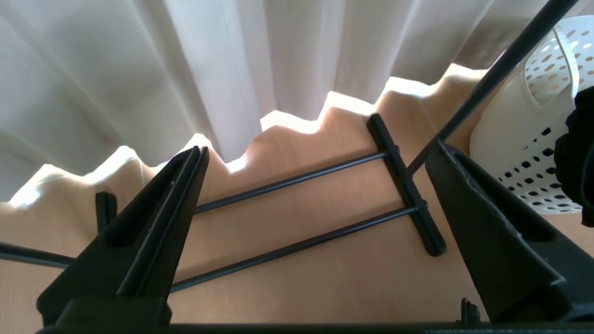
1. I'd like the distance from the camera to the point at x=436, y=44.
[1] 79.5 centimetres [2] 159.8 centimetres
1
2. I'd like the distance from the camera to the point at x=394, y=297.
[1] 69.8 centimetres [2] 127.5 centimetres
1
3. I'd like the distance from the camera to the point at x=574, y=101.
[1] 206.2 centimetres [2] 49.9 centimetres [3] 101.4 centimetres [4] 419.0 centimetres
2
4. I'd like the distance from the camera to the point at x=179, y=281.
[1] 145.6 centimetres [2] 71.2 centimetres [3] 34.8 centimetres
2
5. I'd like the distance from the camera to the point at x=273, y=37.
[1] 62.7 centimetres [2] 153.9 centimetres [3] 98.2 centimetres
1
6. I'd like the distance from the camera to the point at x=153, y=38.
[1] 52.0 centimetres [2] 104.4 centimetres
1
